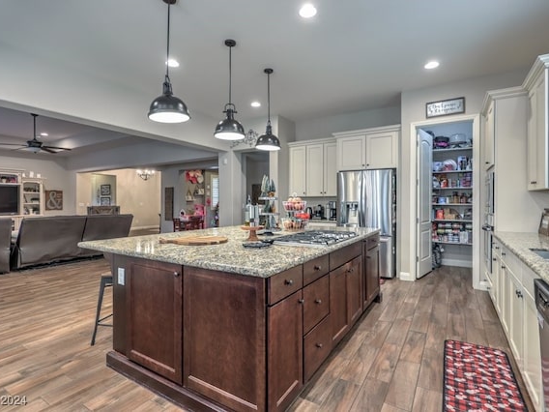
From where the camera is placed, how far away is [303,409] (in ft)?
5.73

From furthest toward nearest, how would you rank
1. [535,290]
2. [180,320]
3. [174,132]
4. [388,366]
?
1. [174,132]
2. [388,366]
3. [180,320]
4. [535,290]

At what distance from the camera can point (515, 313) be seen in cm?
206

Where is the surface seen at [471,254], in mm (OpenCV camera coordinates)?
(3597, 891, 5342)

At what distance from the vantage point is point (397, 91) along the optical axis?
14.7ft

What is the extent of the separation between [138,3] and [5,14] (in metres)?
1.23

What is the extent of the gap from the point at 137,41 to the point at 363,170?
357 centimetres

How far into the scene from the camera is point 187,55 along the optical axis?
11.2ft

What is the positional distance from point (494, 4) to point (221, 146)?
4.58m

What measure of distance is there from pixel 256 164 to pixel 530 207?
7502 mm

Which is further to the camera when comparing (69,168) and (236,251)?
(69,168)

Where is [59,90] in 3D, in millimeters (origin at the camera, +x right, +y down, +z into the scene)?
(-2535, -1364, 3569)

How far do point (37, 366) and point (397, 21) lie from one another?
4175 mm

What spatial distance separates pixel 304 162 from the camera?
5745mm

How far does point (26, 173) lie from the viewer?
9.43m

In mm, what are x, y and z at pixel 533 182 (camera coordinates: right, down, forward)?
(2411, -221, 2711)

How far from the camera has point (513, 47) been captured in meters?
3.20

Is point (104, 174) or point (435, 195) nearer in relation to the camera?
point (435, 195)

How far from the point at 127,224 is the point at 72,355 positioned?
176 inches

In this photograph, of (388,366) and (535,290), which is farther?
(388,366)

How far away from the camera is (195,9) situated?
8.44 ft

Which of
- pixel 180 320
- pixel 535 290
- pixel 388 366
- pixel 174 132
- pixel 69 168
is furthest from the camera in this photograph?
pixel 69 168

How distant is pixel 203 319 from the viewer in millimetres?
1700
